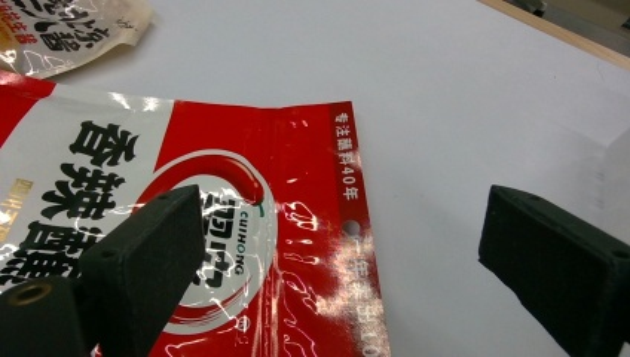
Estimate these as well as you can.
Is the distance from the camera to the spot at pixel (x=251, y=326) smaller than the distance from the camera to the big red pouch seen at (x=245, y=170)? (yes/no) Answer: yes
Calculate the distance from the spot at pixel (x=251, y=326) to the spot at pixel (x=57, y=113). Use metres. Answer: 0.135
Could you work out the distance between the big red pouch seen at (x=245, y=170) and the spot at pixel (x=419, y=332) (metres)? Answer: 0.106
Report the depth value at the spot at pixel (x=419, y=332). Use metres. Answer: 0.132
I'm checking: the spot at pixel (x=624, y=252) further than 0.044 meters from the camera? (yes/no) Answer: yes
Give me the range from the camera to the spot at pixel (x=410, y=277). Use metres. Answer: 0.146
the depth at the spot at pixel (x=57, y=113) (metres)? Answer: 0.152
